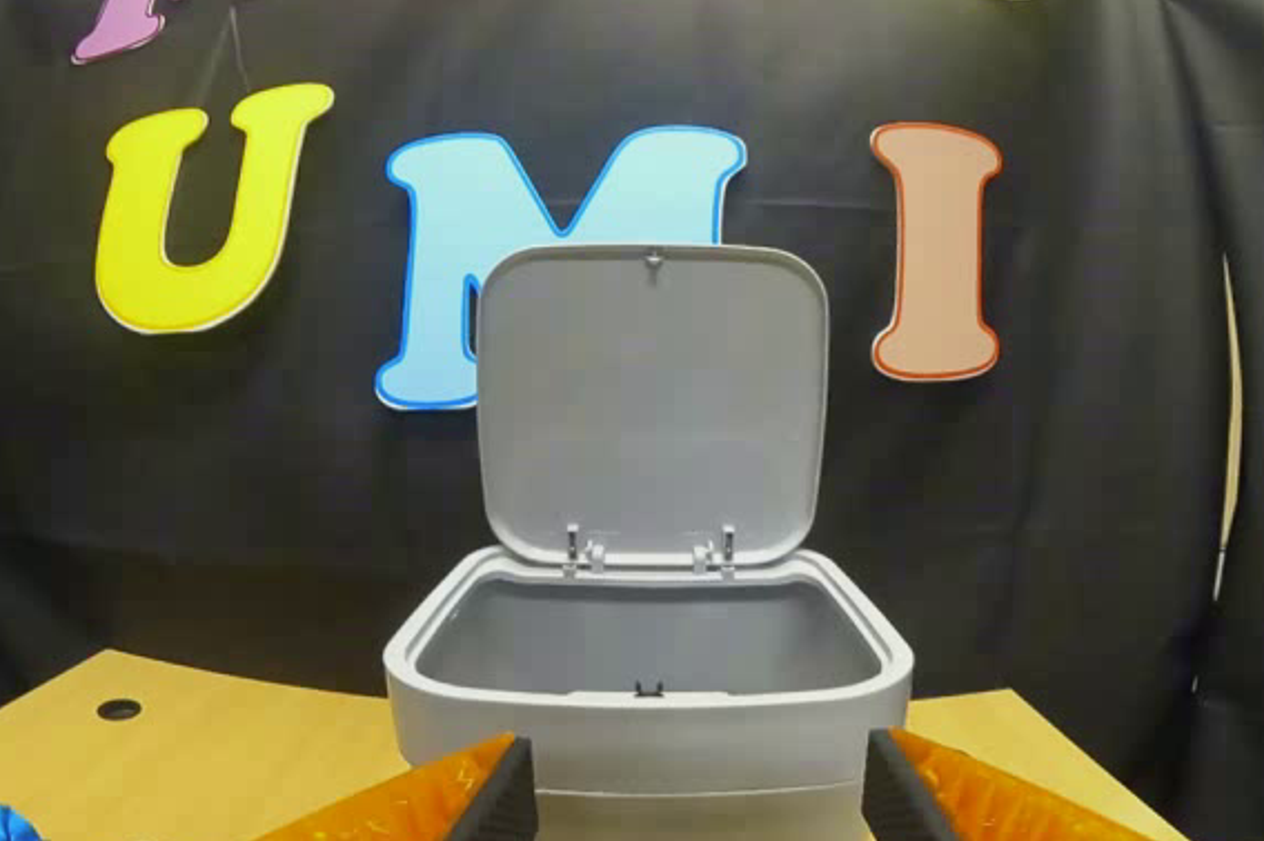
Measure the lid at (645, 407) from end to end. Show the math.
Physical span ≈ 19.5 cm
Edges: (477, 407), (824, 407)
Apparent span = 824 - 477 = 347 px
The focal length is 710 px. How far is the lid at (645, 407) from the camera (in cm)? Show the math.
Distance = focal length * physical span / apparent span = 710 * 19.5 / 347 = 39.9 cm
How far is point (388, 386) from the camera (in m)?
0.622
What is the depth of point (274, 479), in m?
0.628
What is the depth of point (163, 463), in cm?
60.8
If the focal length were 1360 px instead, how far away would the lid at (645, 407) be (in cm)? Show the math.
Distance = focal length * physical span / apparent span = 1360 * 19.5 / 347 = 76.4 cm
